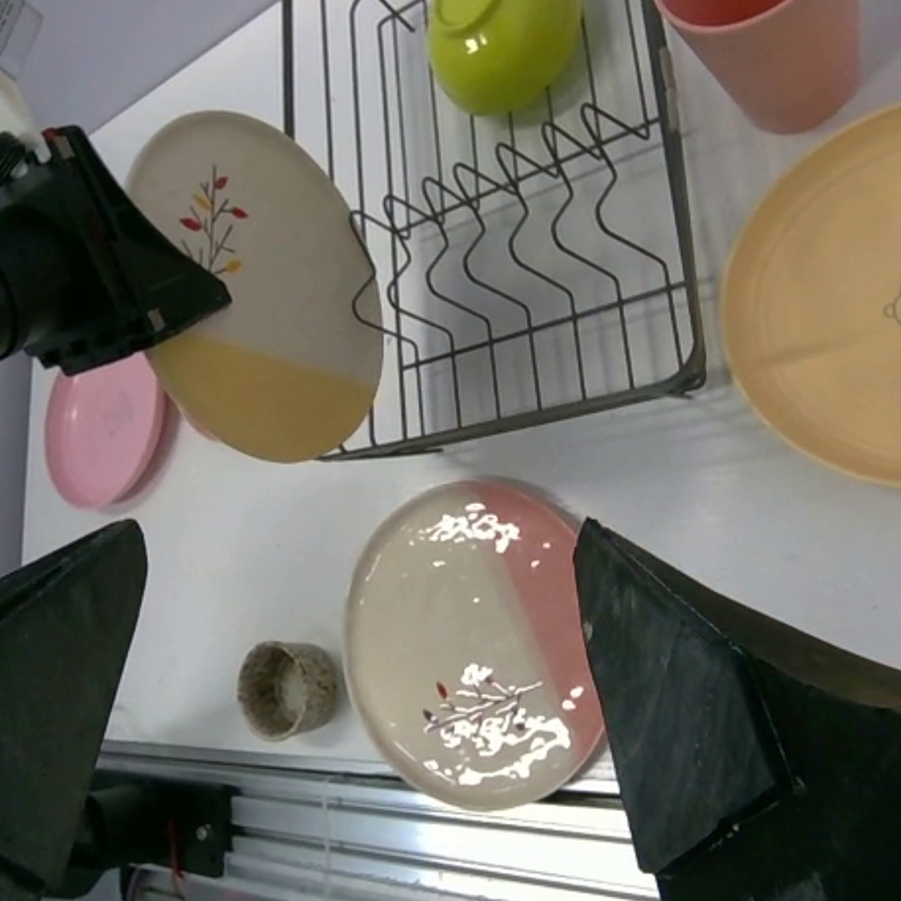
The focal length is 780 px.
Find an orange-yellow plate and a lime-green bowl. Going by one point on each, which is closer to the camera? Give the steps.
Orange-yellow plate: at (860, 300), depth ~ 40.4 cm
Lime-green bowl: at (500, 34), depth ~ 49.9 cm
Depths: 40.4 < 49.9
Answer: orange-yellow plate
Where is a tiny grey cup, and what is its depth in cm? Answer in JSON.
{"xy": [286, 683], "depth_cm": 60.9}
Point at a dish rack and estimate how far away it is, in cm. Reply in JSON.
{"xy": [528, 237], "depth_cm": 53.3}
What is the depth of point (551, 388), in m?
0.51
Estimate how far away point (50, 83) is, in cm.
86.2
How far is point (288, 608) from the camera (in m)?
0.62
